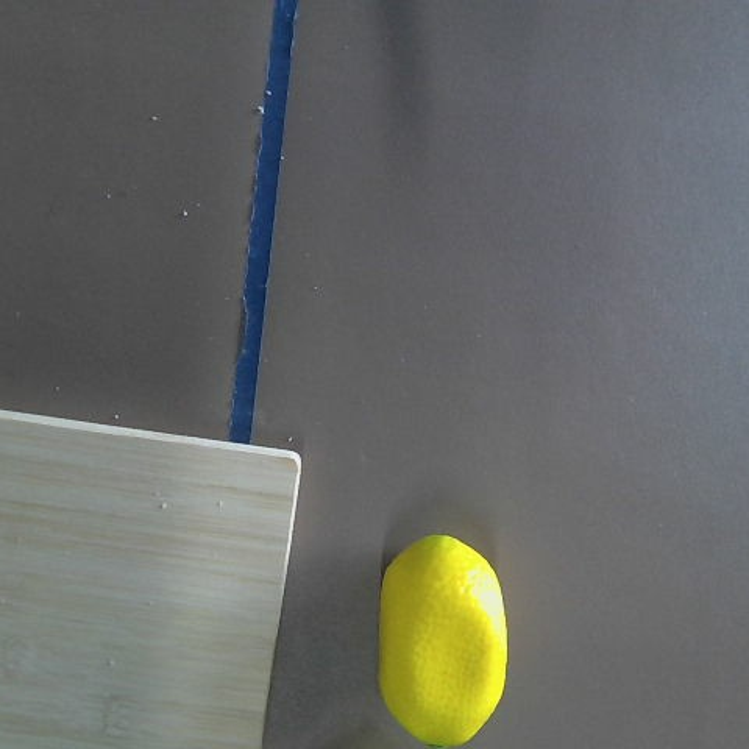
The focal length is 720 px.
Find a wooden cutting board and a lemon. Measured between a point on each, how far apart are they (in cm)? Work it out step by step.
Wooden cutting board: at (72, 578), depth ≈ 31.6 cm
Lemon: at (443, 631), depth ≈ 29.0 cm
Difference across the image ≈ 16.0 cm
Depth difference = 31.6 - 29.0 = 2.6 cm
Total distance = √(difference across the image² + depth difference²) = √(16.0² + 2.6²) = 16.2 cm
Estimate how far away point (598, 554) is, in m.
0.336
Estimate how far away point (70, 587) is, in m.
0.316
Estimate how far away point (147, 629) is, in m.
0.320
